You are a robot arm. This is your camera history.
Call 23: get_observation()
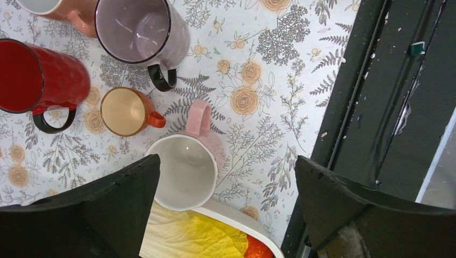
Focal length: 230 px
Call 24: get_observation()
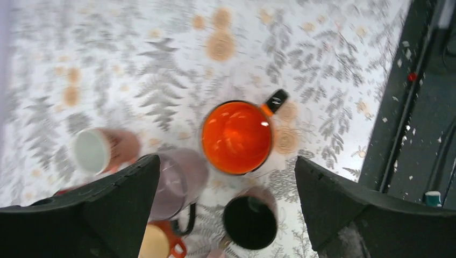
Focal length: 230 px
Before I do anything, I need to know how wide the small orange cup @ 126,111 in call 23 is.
70 mm
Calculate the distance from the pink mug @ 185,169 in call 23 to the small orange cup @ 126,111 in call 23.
112 mm
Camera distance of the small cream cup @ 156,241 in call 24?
345 mm
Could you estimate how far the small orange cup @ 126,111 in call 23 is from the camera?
300 mm
